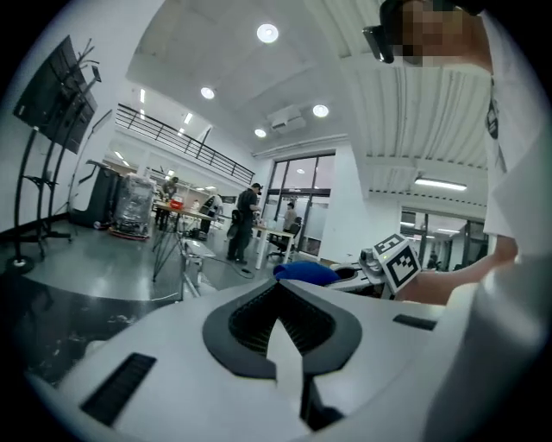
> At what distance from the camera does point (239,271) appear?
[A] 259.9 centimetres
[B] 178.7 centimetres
B
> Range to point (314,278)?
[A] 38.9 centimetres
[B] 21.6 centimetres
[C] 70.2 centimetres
B
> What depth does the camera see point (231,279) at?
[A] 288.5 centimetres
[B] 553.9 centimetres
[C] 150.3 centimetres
C
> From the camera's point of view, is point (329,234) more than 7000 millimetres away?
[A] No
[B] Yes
A
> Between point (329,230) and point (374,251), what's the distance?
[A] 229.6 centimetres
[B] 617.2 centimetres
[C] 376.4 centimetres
C
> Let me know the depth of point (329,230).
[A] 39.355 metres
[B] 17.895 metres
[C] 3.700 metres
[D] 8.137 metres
C
